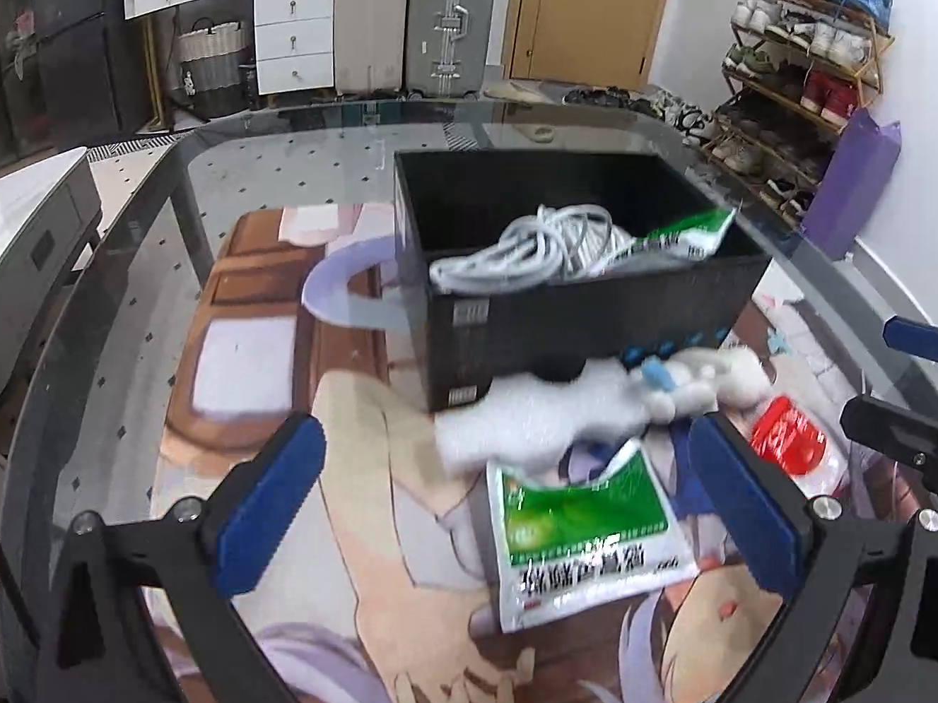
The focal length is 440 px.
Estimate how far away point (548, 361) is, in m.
0.188
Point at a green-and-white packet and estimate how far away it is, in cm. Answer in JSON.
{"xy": [681, 240], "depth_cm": 19.4}
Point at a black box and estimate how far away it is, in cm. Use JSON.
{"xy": [582, 307], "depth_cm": 17.1}
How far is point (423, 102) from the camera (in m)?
0.517
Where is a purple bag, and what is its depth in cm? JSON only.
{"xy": [851, 187], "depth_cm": 105.8}
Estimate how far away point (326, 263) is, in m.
0.259
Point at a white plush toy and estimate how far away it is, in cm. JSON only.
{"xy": [582, 410], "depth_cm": 17.9}
